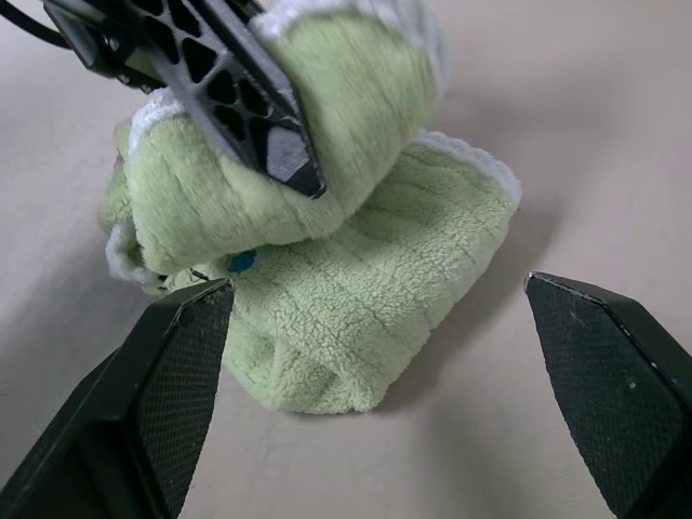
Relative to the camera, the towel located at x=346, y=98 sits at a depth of 4.5 inches.
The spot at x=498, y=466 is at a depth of 5.0 inches.
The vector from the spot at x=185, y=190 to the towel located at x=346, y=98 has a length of 2.0 inches.
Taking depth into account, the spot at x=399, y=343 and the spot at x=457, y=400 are 1.1 inches apart.
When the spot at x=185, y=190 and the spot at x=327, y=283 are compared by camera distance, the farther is the spot at x=327, y=283.
